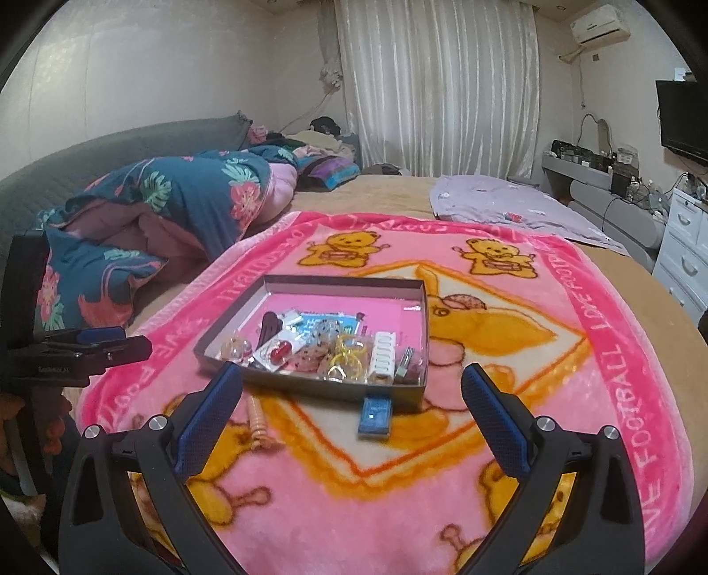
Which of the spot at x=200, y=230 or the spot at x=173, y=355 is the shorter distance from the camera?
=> the spot at x=173, y=355
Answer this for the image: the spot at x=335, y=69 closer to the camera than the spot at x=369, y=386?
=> no
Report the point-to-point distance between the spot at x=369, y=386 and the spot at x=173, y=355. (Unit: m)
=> approx. 0.32 m
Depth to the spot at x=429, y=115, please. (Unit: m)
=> approx. 2.19 m
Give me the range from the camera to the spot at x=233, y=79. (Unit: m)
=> approx. 1.73 m
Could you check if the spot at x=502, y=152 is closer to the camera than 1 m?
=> no
